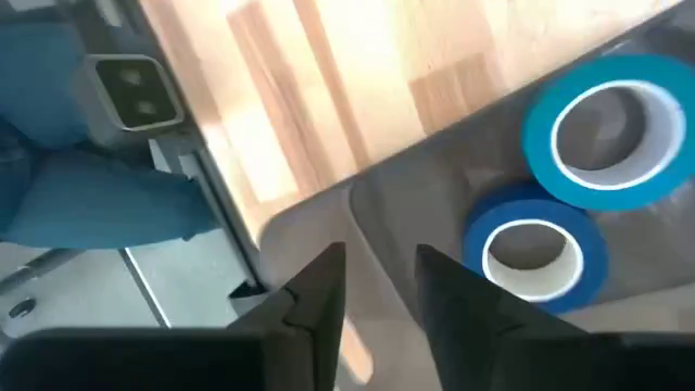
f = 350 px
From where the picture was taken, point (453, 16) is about 16.6 centimeters away.
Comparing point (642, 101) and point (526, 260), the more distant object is point (526, 260).
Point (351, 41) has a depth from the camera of 18.6 centimeters.
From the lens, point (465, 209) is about 19.5 centimeters away.
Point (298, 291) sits 7.3 centimeters from the camera.
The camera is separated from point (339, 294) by 8.7 centimeters.
